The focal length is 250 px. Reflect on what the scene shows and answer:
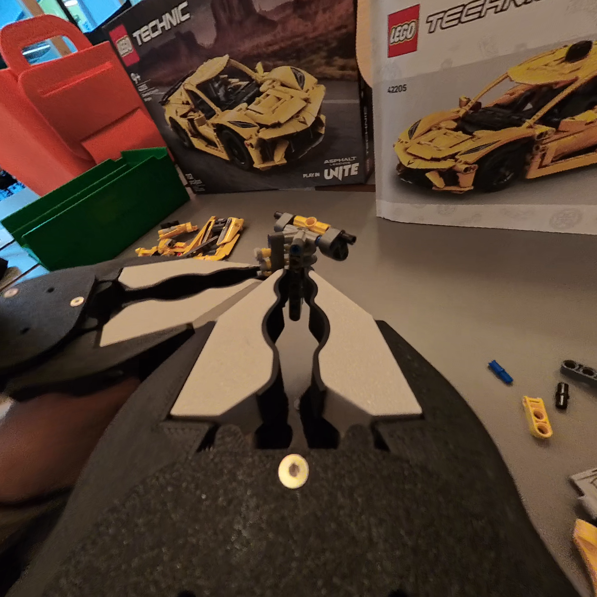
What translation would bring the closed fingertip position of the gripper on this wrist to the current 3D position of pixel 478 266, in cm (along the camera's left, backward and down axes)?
(-17.0, -8.3, -1.5)

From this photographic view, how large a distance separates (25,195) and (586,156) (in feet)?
5.564

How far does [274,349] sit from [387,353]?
3.7 cm

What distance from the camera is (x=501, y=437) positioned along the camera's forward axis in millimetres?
152

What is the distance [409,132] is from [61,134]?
0.676 metres

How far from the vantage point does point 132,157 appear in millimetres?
570

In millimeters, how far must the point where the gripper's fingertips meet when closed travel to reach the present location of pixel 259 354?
80

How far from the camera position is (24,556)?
0.610ft

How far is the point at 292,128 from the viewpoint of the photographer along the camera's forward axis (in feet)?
1.195

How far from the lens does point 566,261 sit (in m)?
0.213

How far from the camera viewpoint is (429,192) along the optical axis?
0.266 m

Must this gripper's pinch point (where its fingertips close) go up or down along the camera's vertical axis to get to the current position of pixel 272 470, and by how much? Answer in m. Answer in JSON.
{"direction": "down", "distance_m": 0.049}

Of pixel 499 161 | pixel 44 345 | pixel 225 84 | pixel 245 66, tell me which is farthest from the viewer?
pixel 225 84

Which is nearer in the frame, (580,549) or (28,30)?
(580,549)

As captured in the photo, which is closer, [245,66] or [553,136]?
[553,136]

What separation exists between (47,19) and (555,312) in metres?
0.925

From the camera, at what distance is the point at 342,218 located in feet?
1.140

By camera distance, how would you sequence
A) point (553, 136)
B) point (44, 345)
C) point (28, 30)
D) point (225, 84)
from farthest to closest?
point (28, 30) → point (225, 84) → point (553, 136) → point (44, 345)

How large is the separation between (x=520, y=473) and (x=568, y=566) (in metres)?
0.036

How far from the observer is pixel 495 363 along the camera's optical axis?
174 millimetres

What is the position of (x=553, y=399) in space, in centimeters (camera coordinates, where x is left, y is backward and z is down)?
(-16.0, -15.7, 6.3)

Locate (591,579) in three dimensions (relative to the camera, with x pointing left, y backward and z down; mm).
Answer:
(-128, -110, 123)

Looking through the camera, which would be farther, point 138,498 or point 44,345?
point 44,345

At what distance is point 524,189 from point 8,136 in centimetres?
92.8

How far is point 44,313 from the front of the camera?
125 millimetres

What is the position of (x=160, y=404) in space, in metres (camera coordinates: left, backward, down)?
(0.036, -0.066, 0.028)

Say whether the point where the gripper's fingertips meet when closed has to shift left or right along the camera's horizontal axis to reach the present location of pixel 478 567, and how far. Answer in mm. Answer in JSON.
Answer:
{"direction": "right", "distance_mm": 28}
